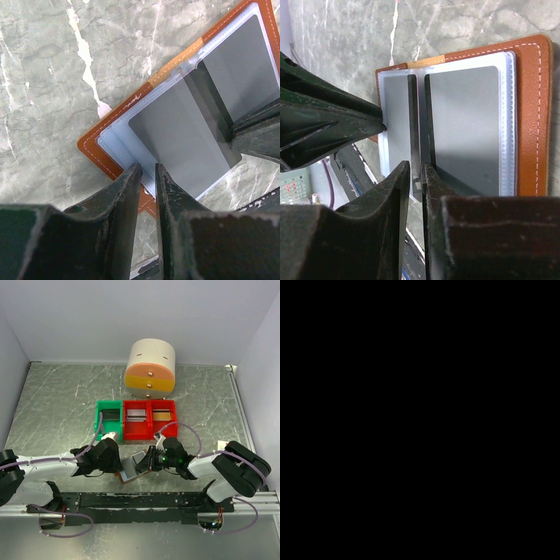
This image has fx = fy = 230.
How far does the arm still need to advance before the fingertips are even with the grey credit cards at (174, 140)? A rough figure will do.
18 mm
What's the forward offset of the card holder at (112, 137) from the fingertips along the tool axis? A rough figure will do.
9 mm
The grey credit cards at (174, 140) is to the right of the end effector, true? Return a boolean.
true
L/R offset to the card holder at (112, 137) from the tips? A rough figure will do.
left: 28 mm
